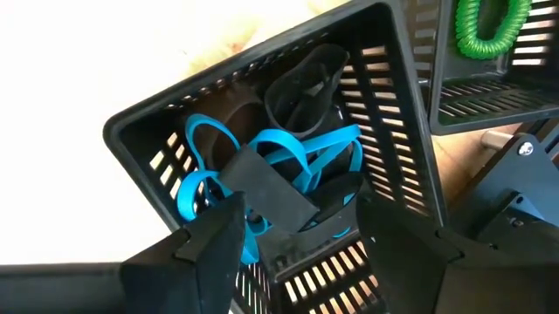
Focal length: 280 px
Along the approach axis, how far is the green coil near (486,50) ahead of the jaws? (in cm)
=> 8.2
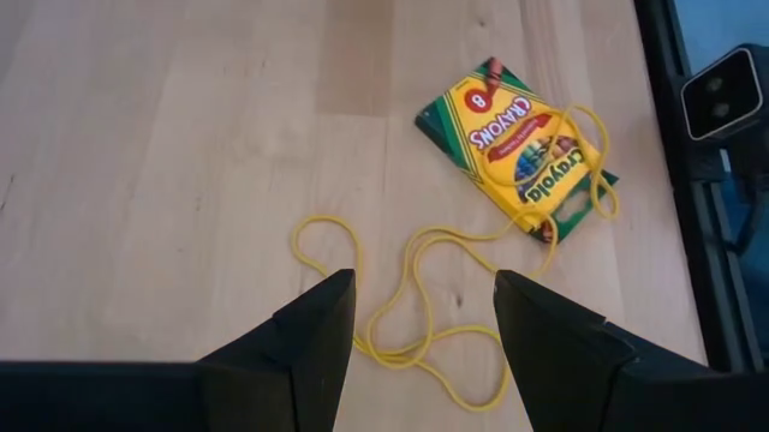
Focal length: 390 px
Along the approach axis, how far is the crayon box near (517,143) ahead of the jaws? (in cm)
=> 14.4
